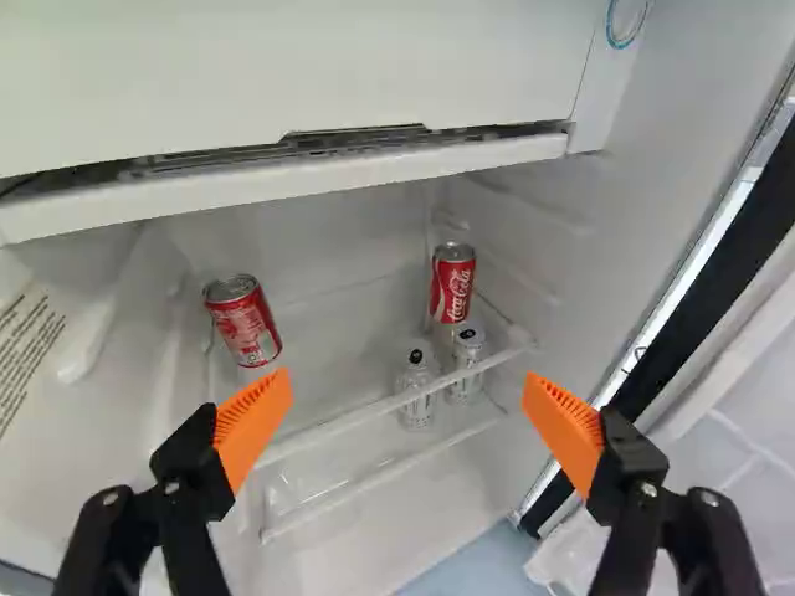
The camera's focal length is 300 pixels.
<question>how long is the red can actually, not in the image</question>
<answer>4.3 inches</answer>
